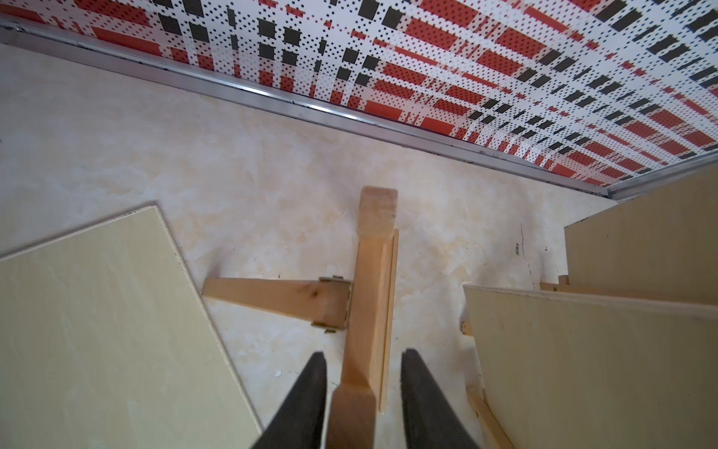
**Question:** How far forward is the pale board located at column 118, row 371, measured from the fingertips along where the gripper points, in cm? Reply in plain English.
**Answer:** Roughly 8.9 cm.

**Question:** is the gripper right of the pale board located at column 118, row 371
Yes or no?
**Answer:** yes

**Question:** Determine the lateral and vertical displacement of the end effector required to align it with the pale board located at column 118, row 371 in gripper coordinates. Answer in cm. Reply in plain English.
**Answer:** Go 22.9 cm to the left and 13.5 cm down.

